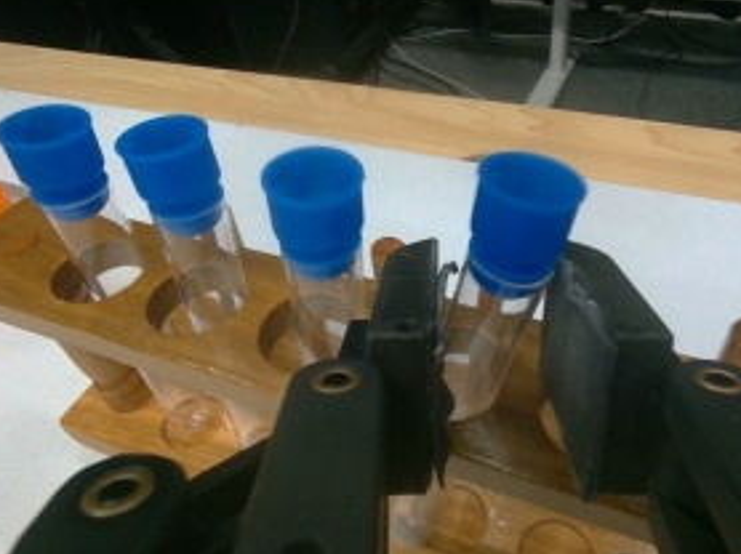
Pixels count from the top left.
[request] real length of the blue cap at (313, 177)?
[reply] 1.8 centimetres
